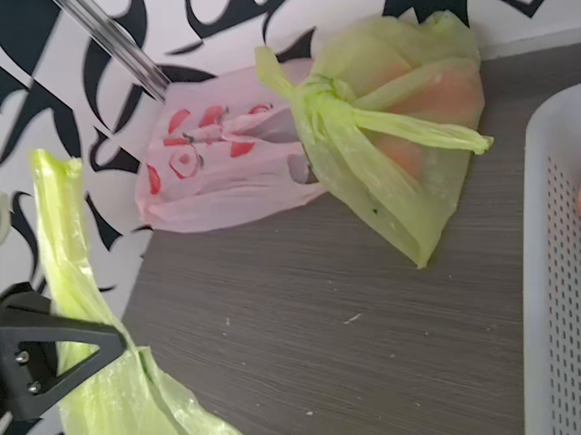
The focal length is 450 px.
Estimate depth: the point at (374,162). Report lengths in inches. 18.9 inches.
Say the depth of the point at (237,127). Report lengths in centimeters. 74.3 centimeters.
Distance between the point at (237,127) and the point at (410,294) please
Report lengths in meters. 0.377 meters.
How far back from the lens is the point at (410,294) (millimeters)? 531 millimeters.
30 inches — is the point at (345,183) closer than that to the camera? Yep.
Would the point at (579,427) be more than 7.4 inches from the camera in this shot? Yep.
